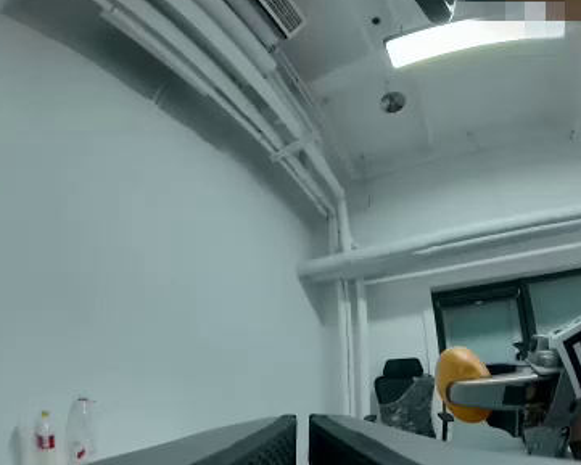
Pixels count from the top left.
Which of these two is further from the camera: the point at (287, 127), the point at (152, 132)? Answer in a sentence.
The point at (287, 127), it's more distant.
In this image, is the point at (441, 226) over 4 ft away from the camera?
Yes.
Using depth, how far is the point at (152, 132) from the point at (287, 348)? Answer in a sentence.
It comes to 6.2 ft.
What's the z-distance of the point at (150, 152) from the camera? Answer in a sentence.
It's 4.5 ft away.
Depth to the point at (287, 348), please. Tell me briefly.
Maybe 6.3 ft.
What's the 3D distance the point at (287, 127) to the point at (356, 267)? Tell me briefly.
Around 4.5 ft.
